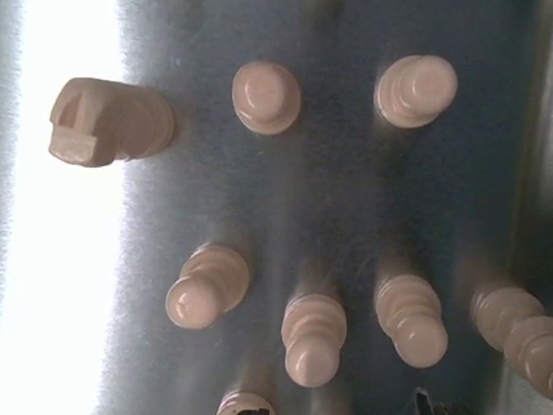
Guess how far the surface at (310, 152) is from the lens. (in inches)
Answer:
5.3
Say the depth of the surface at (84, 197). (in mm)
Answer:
141
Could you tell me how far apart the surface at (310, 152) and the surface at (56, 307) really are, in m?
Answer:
0.075
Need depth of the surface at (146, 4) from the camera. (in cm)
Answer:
13.3
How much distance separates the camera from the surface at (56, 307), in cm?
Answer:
14.5
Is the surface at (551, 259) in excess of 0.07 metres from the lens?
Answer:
Yes
